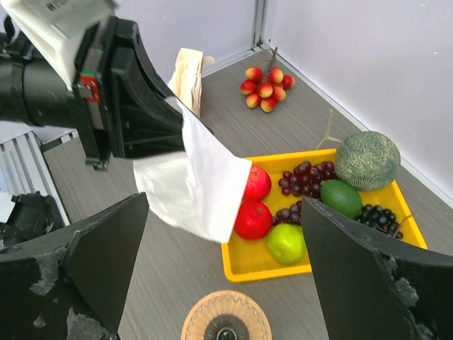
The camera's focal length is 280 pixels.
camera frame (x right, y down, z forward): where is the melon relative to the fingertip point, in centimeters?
25.7, -4.3, 35.4
